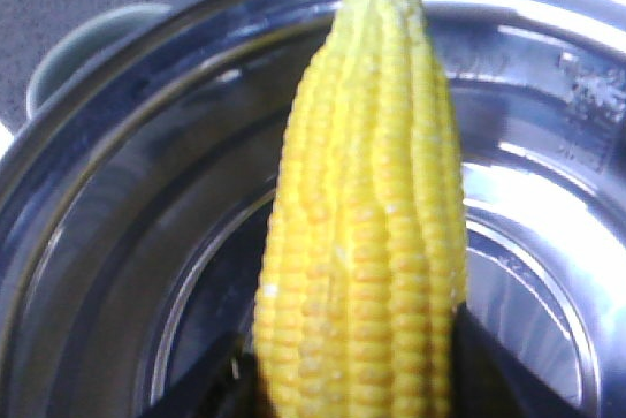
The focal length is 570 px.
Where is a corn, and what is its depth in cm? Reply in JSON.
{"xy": [361, 288], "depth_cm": 9.4}
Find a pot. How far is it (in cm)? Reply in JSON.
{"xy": [123, 207], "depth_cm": 19.2}
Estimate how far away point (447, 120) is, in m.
0.116
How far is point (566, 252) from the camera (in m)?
0.209
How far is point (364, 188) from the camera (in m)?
0.102
